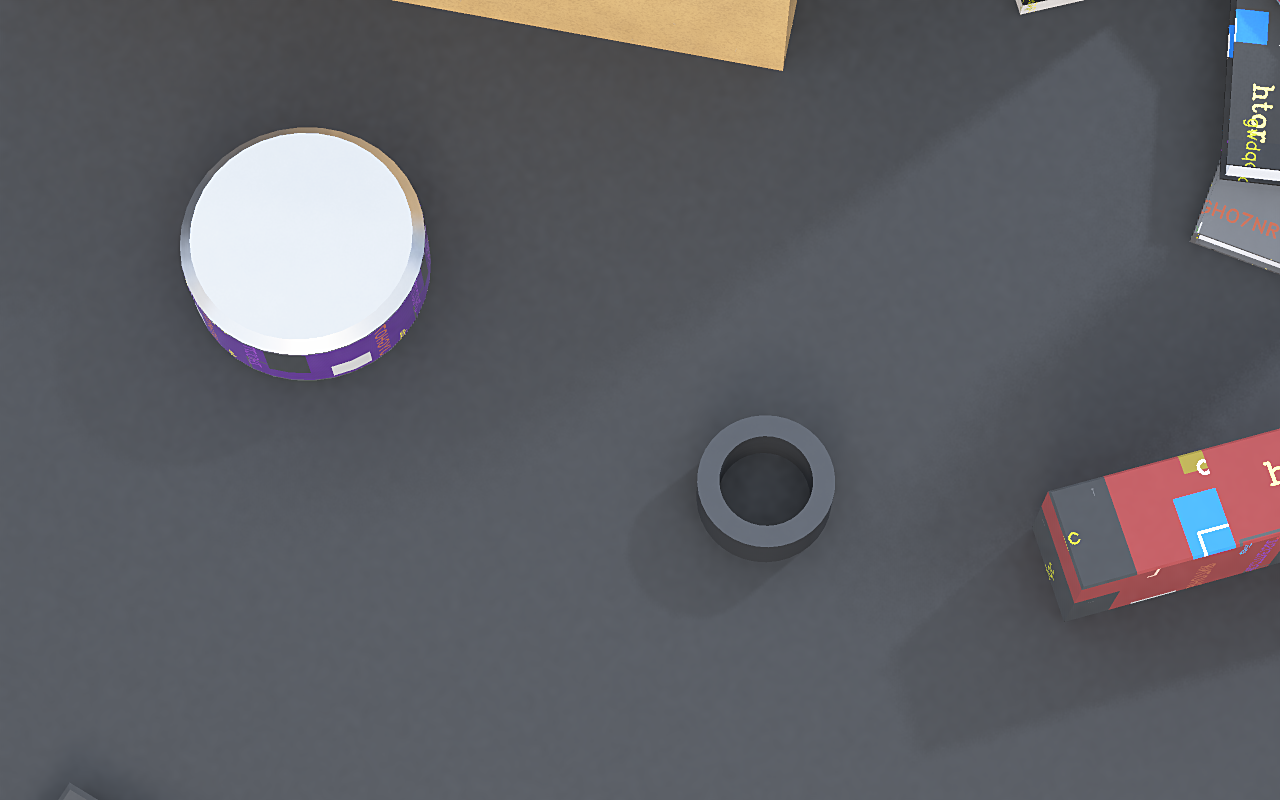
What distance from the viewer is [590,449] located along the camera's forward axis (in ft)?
3.225

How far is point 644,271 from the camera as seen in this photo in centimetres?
100.4

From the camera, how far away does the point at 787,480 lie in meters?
0.979

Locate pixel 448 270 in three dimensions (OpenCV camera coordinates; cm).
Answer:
(-6.8, -4.6, 100.5)

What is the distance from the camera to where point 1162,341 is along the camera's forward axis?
99.5 cm

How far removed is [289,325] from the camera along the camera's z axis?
3.153ft

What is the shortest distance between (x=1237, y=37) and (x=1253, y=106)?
0.027 metres

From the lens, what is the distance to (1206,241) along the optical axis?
3.301 ft

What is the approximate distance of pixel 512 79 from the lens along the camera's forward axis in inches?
40.51

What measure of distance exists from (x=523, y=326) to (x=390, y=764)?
6.41 inches

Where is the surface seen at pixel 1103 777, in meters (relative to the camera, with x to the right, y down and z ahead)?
(0.156, 0.127, 0.945)

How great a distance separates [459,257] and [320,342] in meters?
0.071

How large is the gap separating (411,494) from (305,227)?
9.9 cm

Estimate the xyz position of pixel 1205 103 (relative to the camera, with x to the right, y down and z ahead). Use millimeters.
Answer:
(206, -108, 1025)

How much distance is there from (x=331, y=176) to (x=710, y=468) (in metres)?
0.167

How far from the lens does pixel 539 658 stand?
3.146 feet

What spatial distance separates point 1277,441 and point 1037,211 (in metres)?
0.130

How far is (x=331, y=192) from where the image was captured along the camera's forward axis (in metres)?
0.977
